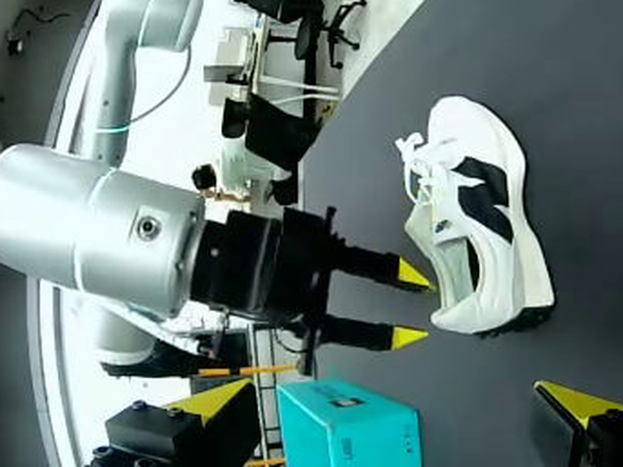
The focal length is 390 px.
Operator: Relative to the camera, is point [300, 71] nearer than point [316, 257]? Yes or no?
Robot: No
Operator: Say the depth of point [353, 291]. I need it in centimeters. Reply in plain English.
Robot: Estimated at 83 cm.
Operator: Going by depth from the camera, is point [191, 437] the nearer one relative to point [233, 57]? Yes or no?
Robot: Yes
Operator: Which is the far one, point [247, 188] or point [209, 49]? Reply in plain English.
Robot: The farther one is point [209, 49].
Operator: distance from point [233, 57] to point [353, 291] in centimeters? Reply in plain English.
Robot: Somewhere around 370 cm.
